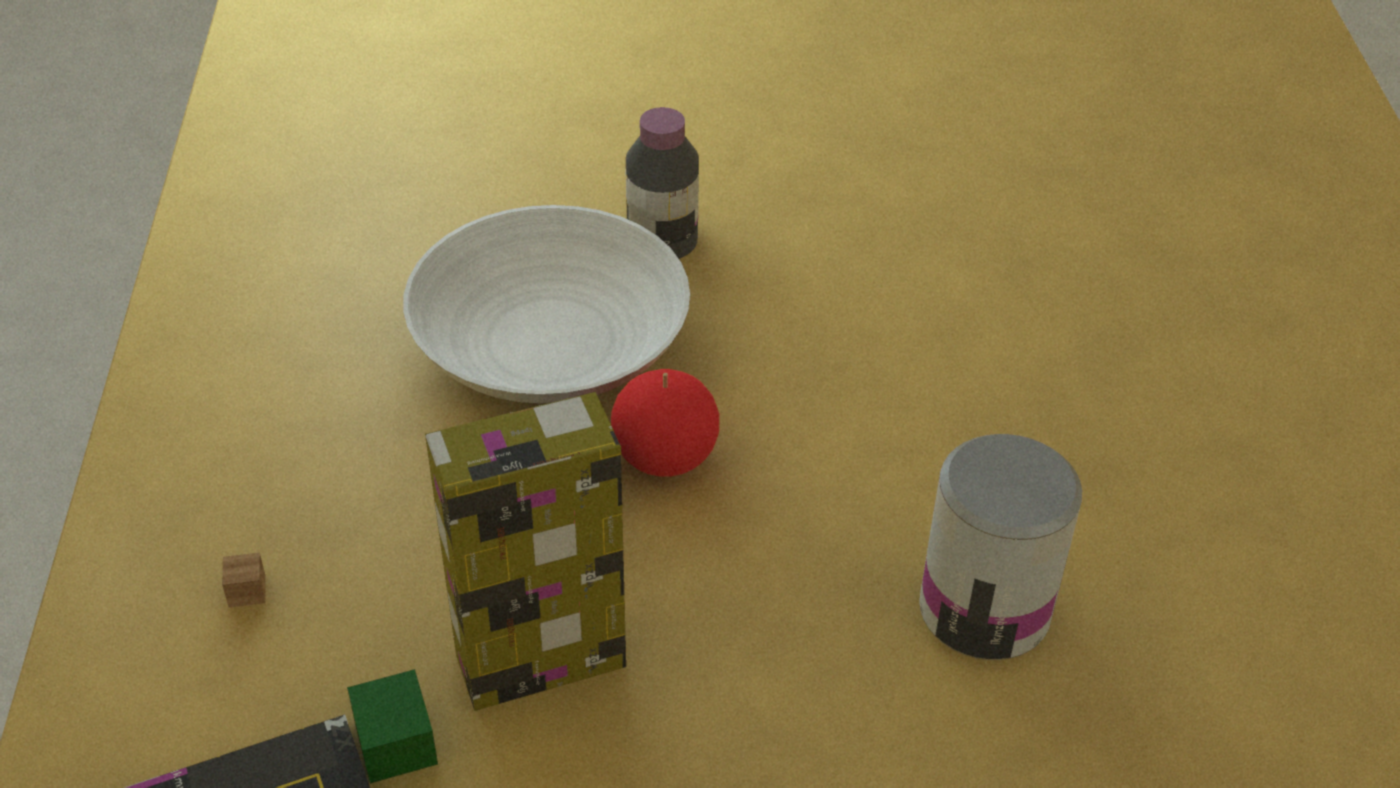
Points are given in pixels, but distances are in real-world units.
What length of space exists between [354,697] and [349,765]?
34 mm

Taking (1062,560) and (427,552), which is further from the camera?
(427,552)

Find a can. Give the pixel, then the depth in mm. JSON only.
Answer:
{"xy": [998, 545], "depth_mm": 873}

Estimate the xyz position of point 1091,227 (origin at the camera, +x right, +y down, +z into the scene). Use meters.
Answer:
(0.278, -0.118, 1.216)

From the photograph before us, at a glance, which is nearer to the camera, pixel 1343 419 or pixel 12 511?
pixel 1343 419

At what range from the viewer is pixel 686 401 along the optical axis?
1003 mm

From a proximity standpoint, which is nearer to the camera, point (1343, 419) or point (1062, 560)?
point (1062, 560)

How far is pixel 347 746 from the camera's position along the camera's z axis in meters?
0.885

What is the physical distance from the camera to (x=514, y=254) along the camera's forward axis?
1156 millimetres

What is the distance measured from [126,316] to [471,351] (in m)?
0.235

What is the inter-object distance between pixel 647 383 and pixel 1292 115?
612 mm

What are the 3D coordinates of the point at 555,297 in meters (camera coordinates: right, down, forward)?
(-0.097, -0.065, 1.148)

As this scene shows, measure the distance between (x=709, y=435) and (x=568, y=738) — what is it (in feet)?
0.673

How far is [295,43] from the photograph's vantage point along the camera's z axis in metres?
1.368

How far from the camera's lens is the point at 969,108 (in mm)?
1318

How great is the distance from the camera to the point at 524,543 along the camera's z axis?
83.6 centimetres

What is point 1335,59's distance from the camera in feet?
4.509

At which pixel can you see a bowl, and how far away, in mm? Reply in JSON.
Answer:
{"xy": [546, 302], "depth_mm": 1144}

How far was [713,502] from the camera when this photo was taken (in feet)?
3.360
